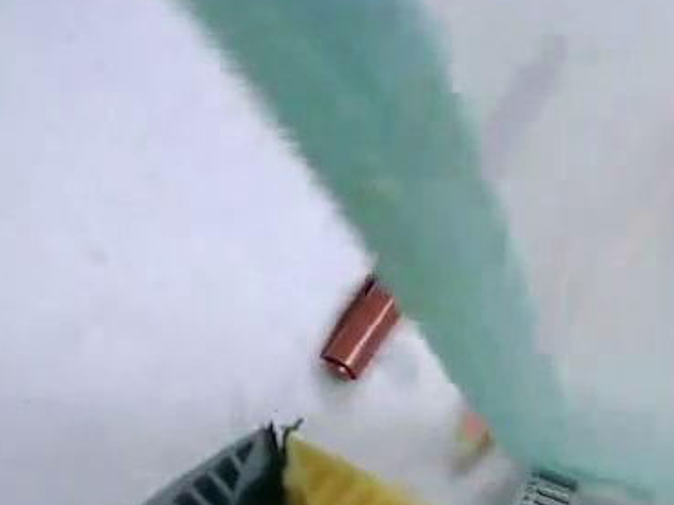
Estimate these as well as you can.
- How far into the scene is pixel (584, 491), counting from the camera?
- The camera is separated from pixel (584, 491) by 8.1 inches.
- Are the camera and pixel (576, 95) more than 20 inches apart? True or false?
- False.
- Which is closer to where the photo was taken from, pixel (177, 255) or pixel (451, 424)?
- Of pixel (177, 255) and pixel (451, 424), the lower depth value goes to pixel (451, 424).
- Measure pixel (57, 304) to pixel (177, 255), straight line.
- The estimated distance from pixel (177, 255) to pixel (57, 304) is 1.6 inches.
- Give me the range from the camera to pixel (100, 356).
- The camera is separated from pixel (100, 356) by 9.6 inches.
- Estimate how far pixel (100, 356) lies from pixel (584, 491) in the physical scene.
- From pixel (584, 491) to pixel (100, 356) it is 5.6 inches.
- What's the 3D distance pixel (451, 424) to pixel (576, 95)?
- The direct distance between pixel (451, 424) and pixel (576, 95) works out to 4.8 inches.
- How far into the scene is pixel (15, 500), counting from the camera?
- The image puts pixel (15, 500) at a depth of 8.8 inches.
